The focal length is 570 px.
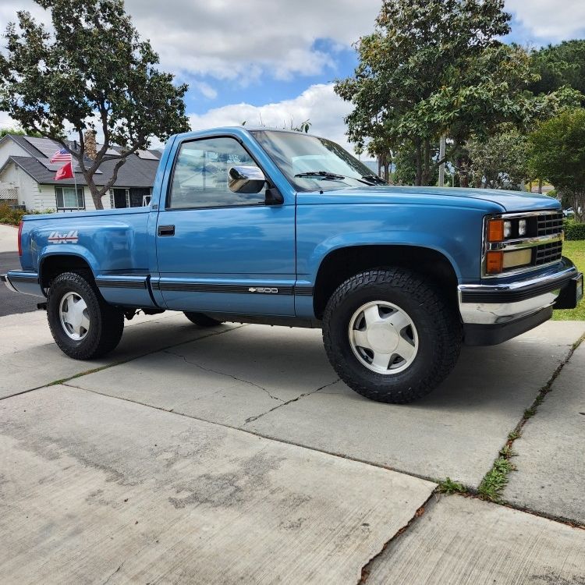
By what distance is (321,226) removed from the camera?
3855mm

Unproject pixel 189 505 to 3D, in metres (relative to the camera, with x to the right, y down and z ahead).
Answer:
(-0.48, 0.99, 2.65)

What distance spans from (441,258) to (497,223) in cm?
43

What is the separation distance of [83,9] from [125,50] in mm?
2207

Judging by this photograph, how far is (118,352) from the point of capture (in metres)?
5.71

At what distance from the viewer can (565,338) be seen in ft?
17.8

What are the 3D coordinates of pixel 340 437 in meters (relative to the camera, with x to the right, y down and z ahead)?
(0.28, 0.85, 3.34)

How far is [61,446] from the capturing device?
11.1ft

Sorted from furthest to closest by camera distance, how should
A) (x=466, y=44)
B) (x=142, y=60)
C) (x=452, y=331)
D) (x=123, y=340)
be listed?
1. (x=142, y=60)
2. (x=466, y=44)
3. (x=123, y=340)
4. (x=452, y=331)

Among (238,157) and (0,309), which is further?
(0,309)

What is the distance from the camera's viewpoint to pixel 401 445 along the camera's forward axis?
319cm

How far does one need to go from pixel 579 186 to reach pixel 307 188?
20.7m

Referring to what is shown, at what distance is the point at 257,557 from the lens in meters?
2.24

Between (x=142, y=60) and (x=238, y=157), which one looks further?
(x=142, y=60)

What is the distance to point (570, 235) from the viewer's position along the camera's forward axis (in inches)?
782

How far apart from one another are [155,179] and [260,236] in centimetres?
139

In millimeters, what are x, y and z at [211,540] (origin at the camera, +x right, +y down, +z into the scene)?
(-335, 1028, 2369)

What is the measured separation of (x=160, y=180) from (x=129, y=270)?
2.66 feet

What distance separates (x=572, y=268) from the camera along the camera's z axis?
429cm

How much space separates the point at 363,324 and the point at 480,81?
44.0ft

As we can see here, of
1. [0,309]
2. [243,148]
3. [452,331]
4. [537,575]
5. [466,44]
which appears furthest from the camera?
[466,44]

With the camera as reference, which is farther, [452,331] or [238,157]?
[238,157]

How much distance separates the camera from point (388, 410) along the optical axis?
148 inches
